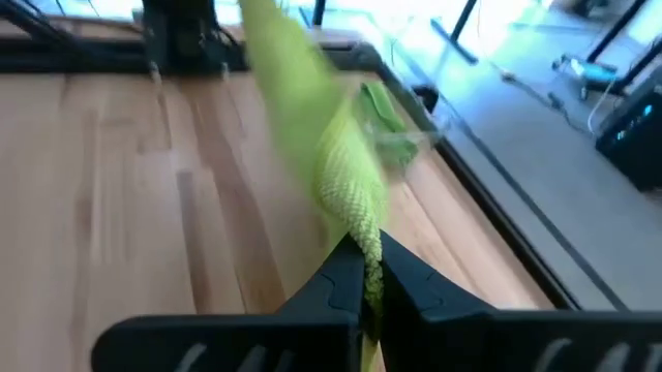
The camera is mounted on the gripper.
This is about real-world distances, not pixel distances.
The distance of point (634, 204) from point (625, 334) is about 315.6 centimetres.
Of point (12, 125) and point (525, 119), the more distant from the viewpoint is point (525, 119).
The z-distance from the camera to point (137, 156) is 43.2 centimetres.
